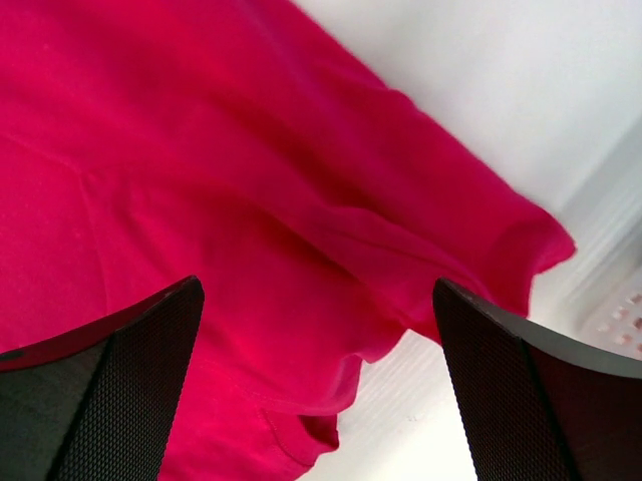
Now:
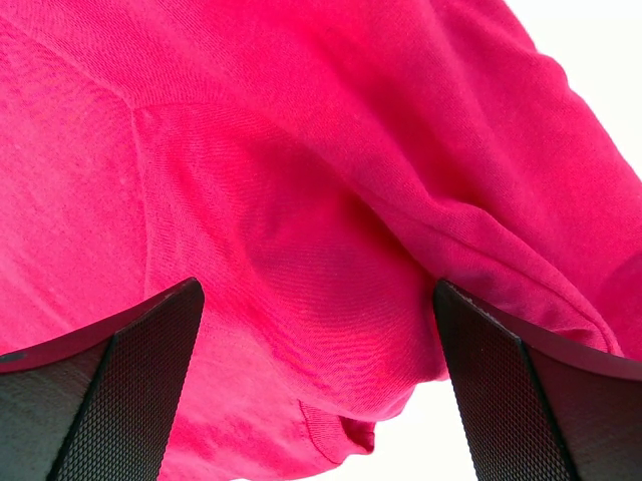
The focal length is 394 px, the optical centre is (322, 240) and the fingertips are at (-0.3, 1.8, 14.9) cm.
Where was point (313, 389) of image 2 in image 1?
[272, 393]
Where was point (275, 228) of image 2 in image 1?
[213, 258]
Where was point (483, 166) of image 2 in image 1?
[364, 177]
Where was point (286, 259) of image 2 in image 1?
[227, 282]
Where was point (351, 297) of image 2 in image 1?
[289, 305]
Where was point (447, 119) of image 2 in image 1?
[328, 145]
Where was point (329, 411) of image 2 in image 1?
[291, 412]
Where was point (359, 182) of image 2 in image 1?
[273, 206]
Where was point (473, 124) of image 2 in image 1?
[349, 146]
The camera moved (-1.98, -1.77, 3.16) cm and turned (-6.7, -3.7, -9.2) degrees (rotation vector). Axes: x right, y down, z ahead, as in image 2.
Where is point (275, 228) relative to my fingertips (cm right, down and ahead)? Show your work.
Same point in image 1: (213, 258)
Lens distortion: small
Without the rotation = (213, 258) rotated by (6.7, 3.7, 9.2) degrees = (242, 197)
Parallax in x = 242 - 275 = -33 px
Pixels from centre = 242 - 322 = -80 px
Depth = (focal length * move right - pixels from centre * move ahead) / parallax = (394 * (-1.98) - (-80) * 3.16) / (-33) = (-780.12 - (-252.8)) / (-33) = -527.32 / (-33) = 16.0 cm
Right of the camera = (x - centre x) * depth / focal length = (275 - 322) * 16.0 / 394 = -1.9 cm
Down from the camera = (y - centre y) * depth / focal length = (228 - 240) * 16.0 / 394 = -0.5 cm
From the fingertips = (right, down, depth) - fingertips = (-1.9, -0.5, 16.0) - (-0.3, 1.8, 14.9) = (-1.6, -2.3, 1.1) cm
Between the fingers? no
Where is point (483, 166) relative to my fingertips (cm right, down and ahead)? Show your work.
Same point in image 1: (364, 177)
Lens distortion: small
Without the rotation = (364, 177) rotated by (6.7, 3.7, 9.2) degrees = (405, 138)
Parallax in x = 405 - 483 = -78 px
Pixels from centre = 405 - 322 = 83 px
Depth = (focal length * move right - pixels from centre * move ahead) / parallax = (394 * (-1.98) - 83 * 3.16) / (-78) = (-780.12 - 262.28) / (-78) = -1042.4 / (-78) = 13.4 cm
Right of the camera = (x - centre x) * depth / focal length = (483 - 322) * 13.4 / 394 = 5.5 cm
Down from the camera = (y - centre y) * depth / focal length = (166 - 240) * 13.4 / 394 = -2.5 cm
From the fingertips = (right, down, depth) - fingertips = (5.5, -2.5, 13.4) - (-0.3, 1.8, 14.9) = (5.8, -4.3, -1.5) cm
Between the fingers? no
